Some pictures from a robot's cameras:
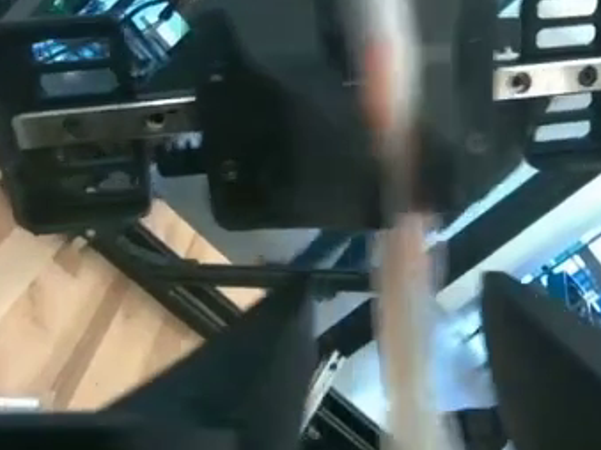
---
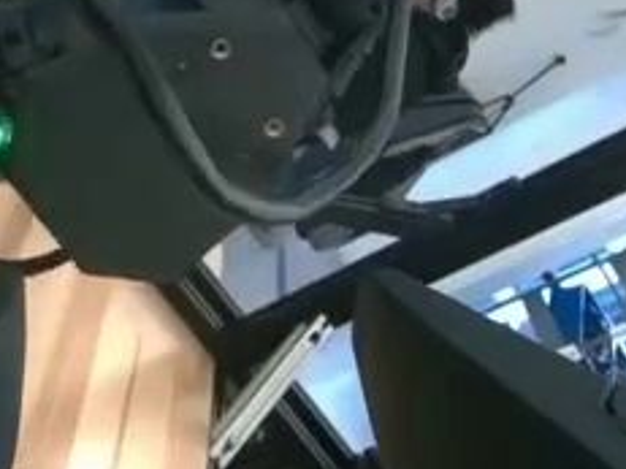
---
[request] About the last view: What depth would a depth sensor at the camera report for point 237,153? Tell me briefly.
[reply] The range from the camera to point 237,153 is 21.5 cm.
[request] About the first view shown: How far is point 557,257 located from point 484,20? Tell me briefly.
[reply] As the crow flies, point 557,257 to point 484,20 is 496.0 cm.
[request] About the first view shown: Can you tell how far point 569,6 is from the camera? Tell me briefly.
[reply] The picture puts point 569,6 at a depth of 16.0 cm.
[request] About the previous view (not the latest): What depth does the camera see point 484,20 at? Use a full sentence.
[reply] From where the picture was taken, point 484,20 is about 13.8 cm away.
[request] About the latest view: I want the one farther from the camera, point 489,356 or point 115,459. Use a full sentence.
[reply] Of point 489,356 and point 115,459, the one farther from the camera is point 115,459.
